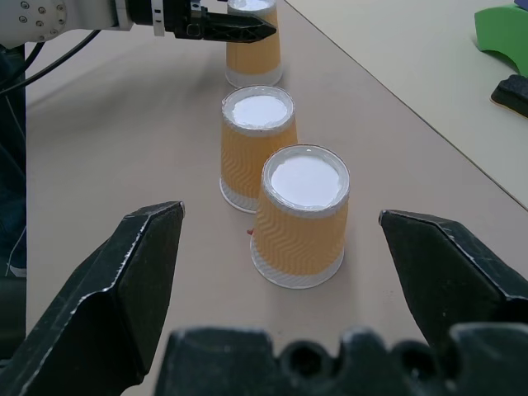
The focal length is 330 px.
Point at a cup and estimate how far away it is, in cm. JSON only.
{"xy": [298, 239], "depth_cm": 19.9}
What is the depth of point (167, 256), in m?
0.09
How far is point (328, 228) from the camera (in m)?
0.20
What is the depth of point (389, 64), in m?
0.42
